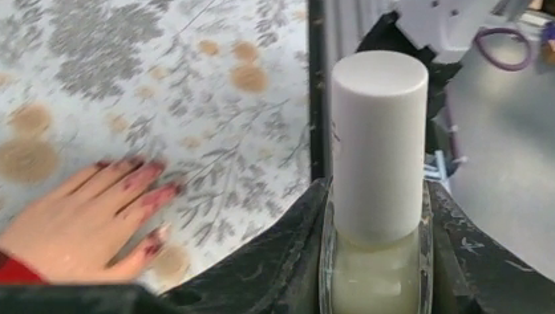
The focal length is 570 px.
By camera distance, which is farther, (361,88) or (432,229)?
(432,229)

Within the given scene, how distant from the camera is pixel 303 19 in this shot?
0.697m

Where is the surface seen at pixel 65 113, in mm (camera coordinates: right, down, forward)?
(-178, -39, 532)

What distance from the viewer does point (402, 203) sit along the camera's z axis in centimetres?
9.5

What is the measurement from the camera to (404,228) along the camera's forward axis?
0.320ft

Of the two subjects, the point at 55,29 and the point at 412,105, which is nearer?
the point at 412,105

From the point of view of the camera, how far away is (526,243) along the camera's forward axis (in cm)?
57.0

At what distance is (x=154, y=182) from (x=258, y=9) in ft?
0.923

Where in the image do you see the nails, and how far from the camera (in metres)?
(156, 170), 0.500 metres

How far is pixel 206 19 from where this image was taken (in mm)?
651

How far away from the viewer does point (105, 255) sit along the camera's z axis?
1.425 feet

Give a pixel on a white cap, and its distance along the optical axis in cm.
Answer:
(380, 145), 8.8 cm

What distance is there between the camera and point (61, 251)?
0.417m

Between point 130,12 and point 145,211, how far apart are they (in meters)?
0.257

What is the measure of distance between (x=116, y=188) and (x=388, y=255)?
0.392 m

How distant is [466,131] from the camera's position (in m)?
0.647

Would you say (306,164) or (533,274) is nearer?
(533,274)

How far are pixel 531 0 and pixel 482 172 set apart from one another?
0.334m

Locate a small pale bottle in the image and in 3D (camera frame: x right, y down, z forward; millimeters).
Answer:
[375,290], at (17, 22, 96)

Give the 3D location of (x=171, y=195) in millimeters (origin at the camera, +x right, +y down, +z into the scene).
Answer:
(-83, 31, 496)
